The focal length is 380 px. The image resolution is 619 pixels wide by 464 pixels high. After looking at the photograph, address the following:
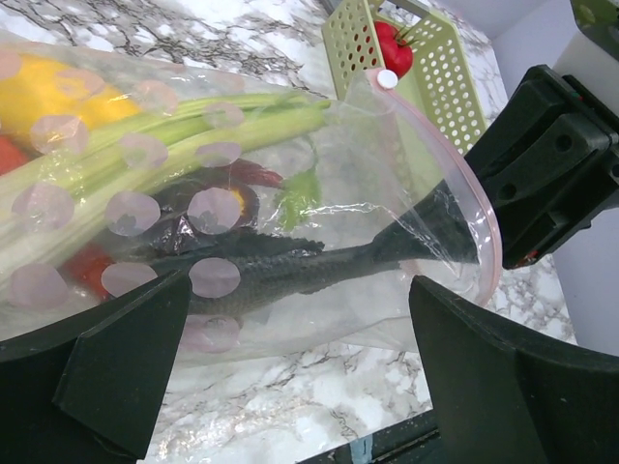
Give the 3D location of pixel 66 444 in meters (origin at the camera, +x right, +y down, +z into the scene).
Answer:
(-0.051, 0.043, 0.077)

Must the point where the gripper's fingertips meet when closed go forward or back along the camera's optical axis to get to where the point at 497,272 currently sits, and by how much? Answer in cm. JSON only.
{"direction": "forward", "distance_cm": 4.2}

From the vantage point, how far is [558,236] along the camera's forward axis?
0.209m

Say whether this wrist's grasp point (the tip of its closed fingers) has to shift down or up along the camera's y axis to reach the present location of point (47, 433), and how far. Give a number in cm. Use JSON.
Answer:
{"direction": "down", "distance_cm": 1.9}

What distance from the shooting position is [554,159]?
175mm

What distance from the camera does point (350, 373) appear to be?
0.379 meters

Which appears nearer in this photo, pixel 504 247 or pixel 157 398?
pixel 157 398

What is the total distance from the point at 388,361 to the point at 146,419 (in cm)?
34.0

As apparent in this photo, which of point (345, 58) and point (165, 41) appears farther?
point (345, 58)

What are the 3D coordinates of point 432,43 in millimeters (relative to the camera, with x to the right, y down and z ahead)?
(185, -297, 575)

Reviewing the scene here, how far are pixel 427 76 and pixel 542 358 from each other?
0.609 metres

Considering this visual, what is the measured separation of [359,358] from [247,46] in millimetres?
354

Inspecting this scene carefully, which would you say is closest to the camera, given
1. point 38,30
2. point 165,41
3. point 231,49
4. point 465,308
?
point 465,308

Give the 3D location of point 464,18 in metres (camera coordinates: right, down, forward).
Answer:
(0.334, -0.477, 0.821)

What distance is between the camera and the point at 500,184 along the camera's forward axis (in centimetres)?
19.6

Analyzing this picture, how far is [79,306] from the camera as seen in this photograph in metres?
0.204

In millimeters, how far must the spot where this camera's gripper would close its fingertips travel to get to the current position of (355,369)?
267

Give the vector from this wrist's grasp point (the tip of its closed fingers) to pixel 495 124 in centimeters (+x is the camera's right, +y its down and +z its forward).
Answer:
(10.4, -7.9, 5.1)

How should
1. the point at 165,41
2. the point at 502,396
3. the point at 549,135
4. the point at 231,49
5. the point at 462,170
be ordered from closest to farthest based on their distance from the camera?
1. the point at 502,396
2. the point at 549,135
3. the point at 462,170
4. the point at 165,41
5. the point at 231,49

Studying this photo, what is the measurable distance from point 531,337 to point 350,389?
1.038 ft

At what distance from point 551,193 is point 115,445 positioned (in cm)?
21.0

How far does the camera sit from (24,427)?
0.217 feet

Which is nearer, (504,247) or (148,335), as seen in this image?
(148,335)

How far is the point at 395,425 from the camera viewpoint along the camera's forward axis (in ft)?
1.308

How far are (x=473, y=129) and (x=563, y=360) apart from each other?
53.8 cm

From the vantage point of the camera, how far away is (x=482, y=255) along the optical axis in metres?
0.189

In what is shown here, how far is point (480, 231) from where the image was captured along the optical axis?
0.190 meters
